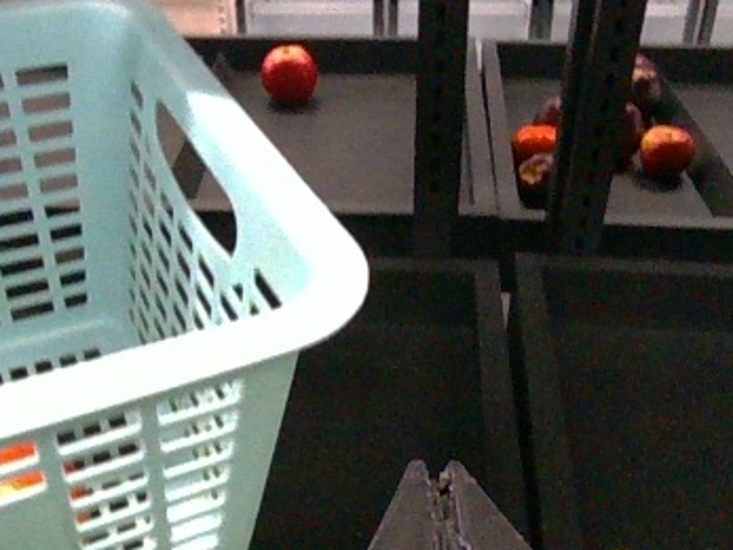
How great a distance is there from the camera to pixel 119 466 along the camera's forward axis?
25.3 cm

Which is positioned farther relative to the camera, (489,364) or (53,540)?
(489,364)

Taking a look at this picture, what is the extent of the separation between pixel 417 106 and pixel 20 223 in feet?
1.508

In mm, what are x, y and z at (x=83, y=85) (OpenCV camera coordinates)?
(-147, -98, 435)

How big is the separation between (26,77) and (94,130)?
46 millimetres

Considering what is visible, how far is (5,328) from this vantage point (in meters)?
0.473

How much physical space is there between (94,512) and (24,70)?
9.72 inches

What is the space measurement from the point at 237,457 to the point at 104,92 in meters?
0.243

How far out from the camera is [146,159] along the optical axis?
0.415 metres

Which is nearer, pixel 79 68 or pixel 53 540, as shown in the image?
pixel 53 540

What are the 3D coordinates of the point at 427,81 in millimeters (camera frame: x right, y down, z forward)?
(58, -184, 810)

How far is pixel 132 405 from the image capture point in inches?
8.33

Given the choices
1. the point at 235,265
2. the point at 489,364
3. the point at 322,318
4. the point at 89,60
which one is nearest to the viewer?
the point at 322,318

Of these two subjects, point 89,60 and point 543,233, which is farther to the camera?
point 543,233

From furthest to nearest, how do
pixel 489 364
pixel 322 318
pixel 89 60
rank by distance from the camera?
1. pixel 489 364
2. pixel 89 60
3. pixel 322 318

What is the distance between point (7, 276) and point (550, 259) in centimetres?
55.7

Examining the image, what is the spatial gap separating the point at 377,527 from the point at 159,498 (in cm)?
21.3

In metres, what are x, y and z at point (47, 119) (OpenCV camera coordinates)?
(-0.166, -0.081, 0.435)

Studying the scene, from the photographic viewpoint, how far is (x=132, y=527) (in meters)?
0.299

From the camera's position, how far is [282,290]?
0.909 ft

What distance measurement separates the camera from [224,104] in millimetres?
349

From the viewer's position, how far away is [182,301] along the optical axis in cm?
39.1

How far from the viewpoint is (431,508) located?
0.090 meters
